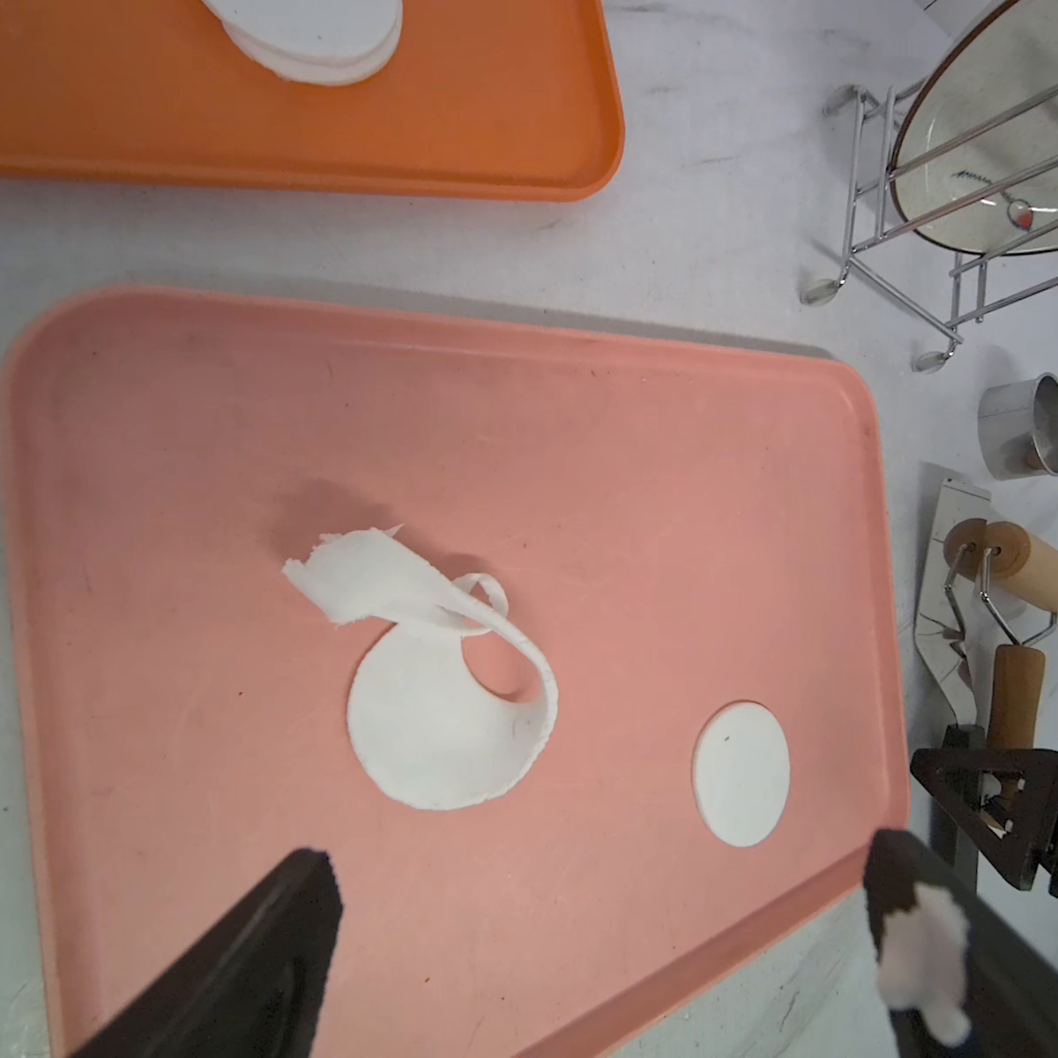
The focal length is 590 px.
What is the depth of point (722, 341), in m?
0.308
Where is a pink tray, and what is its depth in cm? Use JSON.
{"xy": [615, 439], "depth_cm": 26.7}
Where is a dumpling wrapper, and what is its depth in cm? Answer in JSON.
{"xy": [741, 774], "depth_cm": 29.4}
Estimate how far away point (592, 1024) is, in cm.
24.1
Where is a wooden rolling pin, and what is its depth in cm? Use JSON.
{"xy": [1028, 567], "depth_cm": 38.8}
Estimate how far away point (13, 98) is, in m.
0.162
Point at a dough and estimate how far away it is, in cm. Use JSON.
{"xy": [440, 733], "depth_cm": 21.3}
